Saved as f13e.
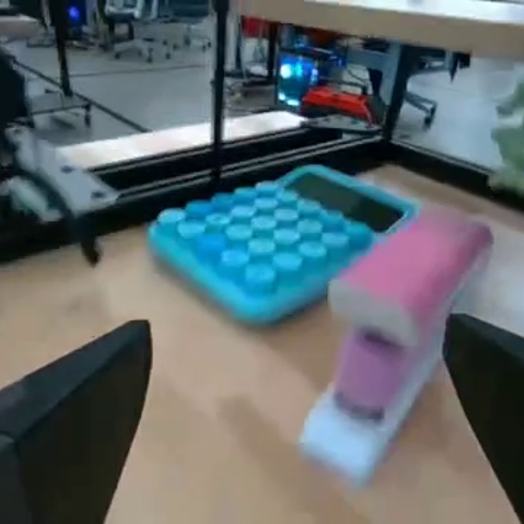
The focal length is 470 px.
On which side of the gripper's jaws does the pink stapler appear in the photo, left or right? right
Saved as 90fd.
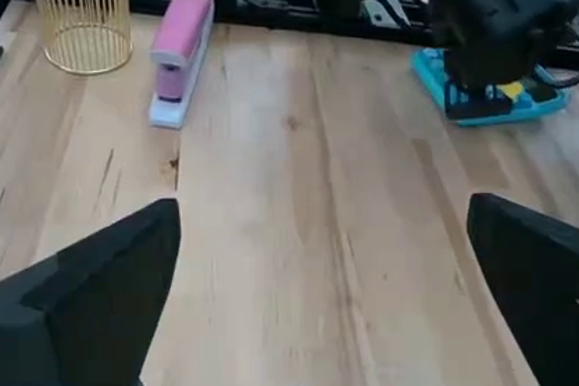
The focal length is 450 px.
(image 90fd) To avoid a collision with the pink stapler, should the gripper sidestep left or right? right
